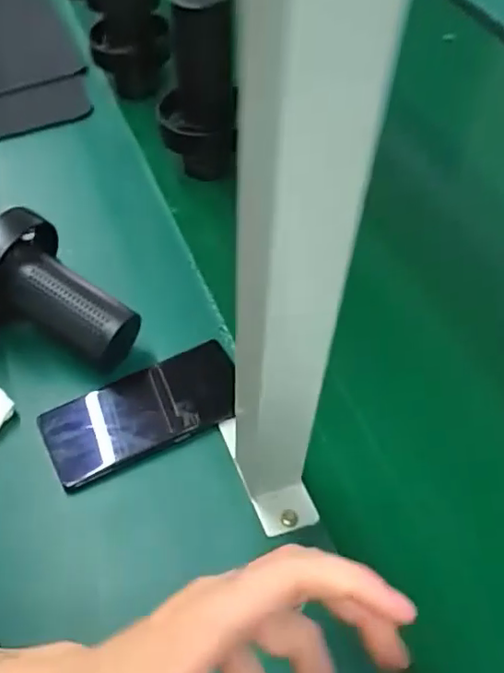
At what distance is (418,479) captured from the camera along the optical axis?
0.868 meters

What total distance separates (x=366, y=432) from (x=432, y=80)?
46.9 cm

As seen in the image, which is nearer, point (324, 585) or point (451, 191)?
point (324, 585)

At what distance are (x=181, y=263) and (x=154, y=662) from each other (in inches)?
16.59

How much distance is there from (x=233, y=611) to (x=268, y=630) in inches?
1.94

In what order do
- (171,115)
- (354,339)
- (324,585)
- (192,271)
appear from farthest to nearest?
1. (354,339)
2. (171,115)
3. (192,271)
4. (324,585)

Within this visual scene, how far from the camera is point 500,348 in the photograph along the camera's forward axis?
2.660 feet

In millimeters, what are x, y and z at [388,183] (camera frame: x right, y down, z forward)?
(160, -180, 778)

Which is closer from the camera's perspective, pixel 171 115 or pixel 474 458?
pixel 171 115

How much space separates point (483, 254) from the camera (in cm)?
76.4

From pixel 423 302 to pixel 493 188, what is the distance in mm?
149

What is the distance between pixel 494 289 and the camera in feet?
2.569

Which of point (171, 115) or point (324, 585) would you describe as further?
point (171, 115)

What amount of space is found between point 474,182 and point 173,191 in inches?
13.45

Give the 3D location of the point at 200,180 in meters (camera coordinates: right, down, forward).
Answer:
(-0.058, -0.167, 0.678)

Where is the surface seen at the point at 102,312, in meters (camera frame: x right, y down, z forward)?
(-0.117, -0.018, 0.466)

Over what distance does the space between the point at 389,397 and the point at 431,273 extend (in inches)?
7.14

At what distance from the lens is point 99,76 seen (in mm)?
751

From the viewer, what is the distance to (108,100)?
28.59 inches

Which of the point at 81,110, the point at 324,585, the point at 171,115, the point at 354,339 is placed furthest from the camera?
the point at 354,339

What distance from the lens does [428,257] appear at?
77.3 cm

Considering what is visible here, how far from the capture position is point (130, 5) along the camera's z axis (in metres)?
0.801

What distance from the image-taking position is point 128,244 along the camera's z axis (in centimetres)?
62.2
